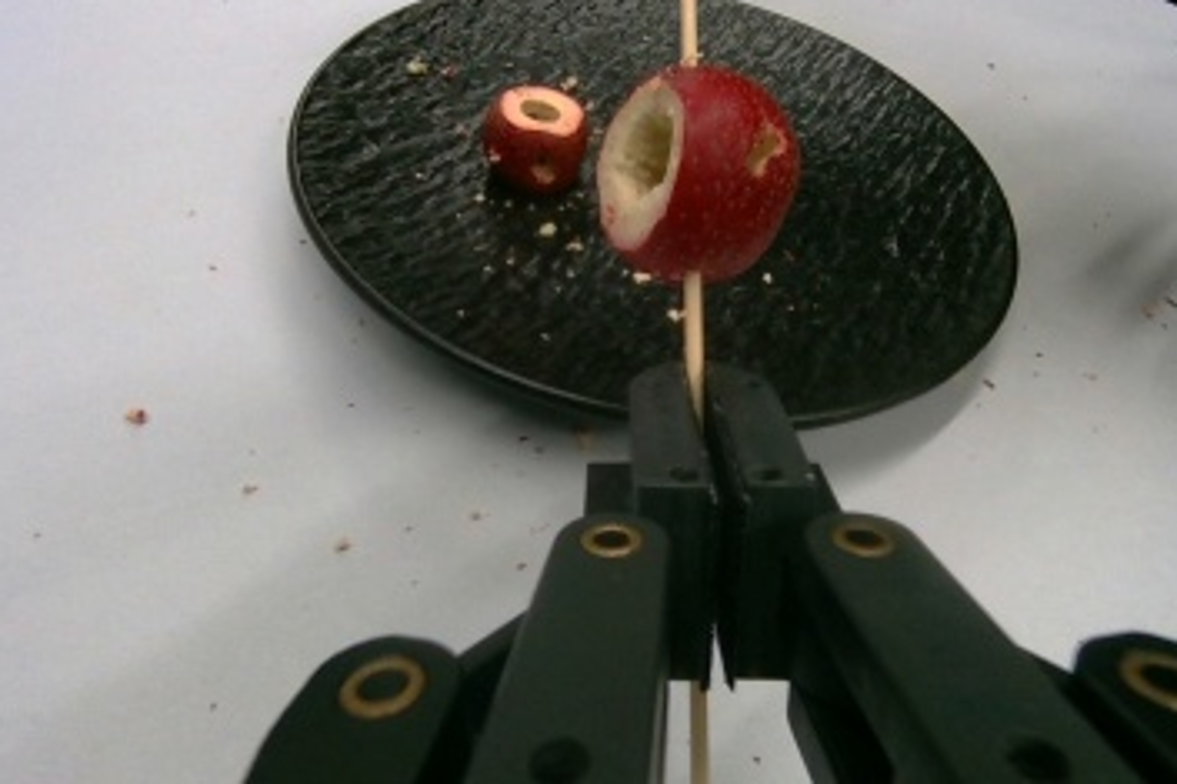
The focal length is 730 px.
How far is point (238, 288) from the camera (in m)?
0.18
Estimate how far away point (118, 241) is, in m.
0.19
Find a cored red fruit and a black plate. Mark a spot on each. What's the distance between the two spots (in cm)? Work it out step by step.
Cored red fruit: pixel (701, 158), depth ≈ 8.2 cm
Black plate: pixel (868, 308), depth ≈ 19.2 cm
Difference in the image plane ≈ 5.7 cm
Depth difference = 19.2 - 8.2 = 11.0 cm
Straight-line distance = √(difference in the image plane² + depth difference²) = √(5.7² + 11.0²) = 12.4 cm
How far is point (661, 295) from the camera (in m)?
0.19
